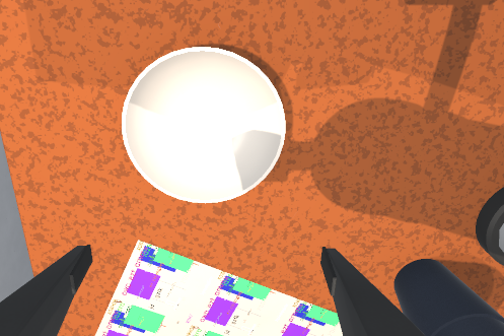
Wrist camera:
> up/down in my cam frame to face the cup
down
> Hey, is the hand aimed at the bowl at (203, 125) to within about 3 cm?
yep
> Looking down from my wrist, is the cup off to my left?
nope
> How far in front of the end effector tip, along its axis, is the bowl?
18.3 cm
